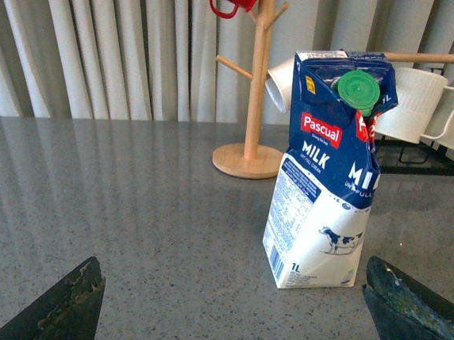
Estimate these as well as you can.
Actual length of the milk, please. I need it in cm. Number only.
20.0
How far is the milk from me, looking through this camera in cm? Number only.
24.1
